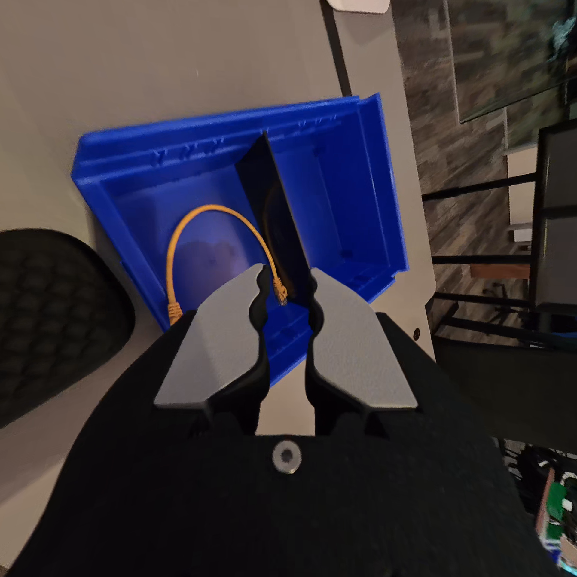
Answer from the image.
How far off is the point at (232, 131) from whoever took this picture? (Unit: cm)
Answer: 19.3 cm
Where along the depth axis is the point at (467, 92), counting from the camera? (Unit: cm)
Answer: 217.9 cm
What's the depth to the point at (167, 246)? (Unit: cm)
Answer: 24.8 cm
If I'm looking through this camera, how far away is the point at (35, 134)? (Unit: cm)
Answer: 18.8 cm
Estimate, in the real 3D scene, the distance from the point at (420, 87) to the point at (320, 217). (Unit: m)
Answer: 2.113 m
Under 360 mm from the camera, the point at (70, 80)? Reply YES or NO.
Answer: YES
